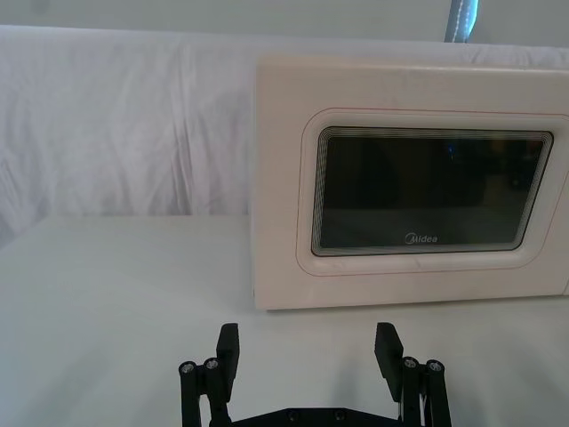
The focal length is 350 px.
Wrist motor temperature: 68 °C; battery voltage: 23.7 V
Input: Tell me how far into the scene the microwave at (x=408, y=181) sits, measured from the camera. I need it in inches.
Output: 12.8 inches
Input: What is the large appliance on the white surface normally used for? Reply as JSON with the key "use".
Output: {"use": "heating or cooking food"}
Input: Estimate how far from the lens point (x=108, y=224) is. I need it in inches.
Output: 22.6 inches
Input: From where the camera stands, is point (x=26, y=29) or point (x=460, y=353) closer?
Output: point (x=460, y=353)
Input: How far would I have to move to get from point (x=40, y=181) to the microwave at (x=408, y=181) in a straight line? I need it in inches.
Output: 25.3 inches
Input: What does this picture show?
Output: A pale microwave with a dark window sits on a white surface in front of a white cloth, with a black gripper in the foreground.
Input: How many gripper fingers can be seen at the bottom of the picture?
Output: There are two gripper fingers.
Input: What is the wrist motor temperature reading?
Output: 68 °C
